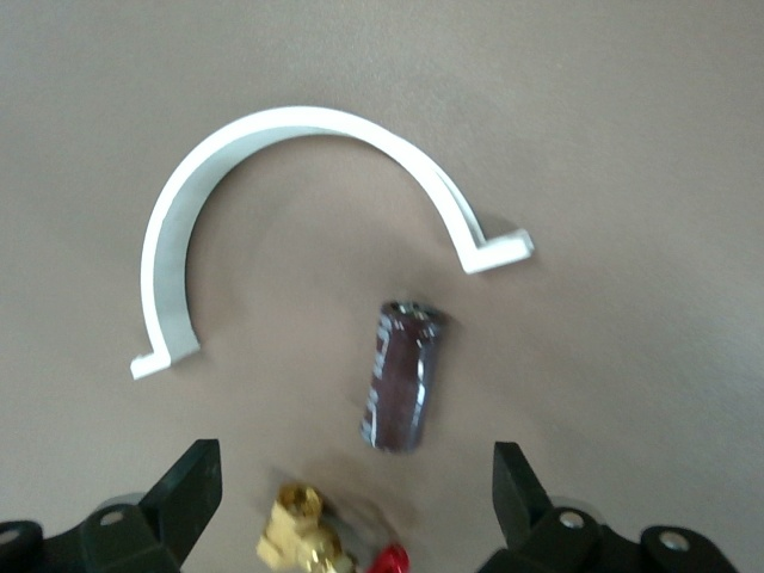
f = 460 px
With the gripper camera fixed, should the white curved clip be shifted right or left to centre it horizontally?
Answer: Right
Horizontal direction for moving the white curved clip to the dark electrolytic capacitor? (left/right)
Answer: Right
Is the measured width of the dark electrolytic capacitor above 4cm?
Answer: No
Which vertical direction in the frame gets the white curved clip over to the dark electrolytic capacitor?
Answer: Down
